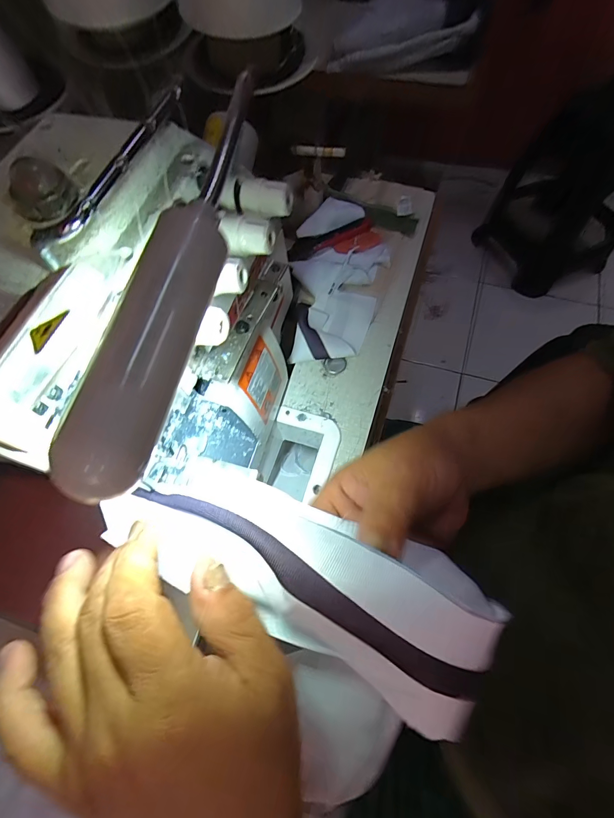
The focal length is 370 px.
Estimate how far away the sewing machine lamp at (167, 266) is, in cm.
10.3
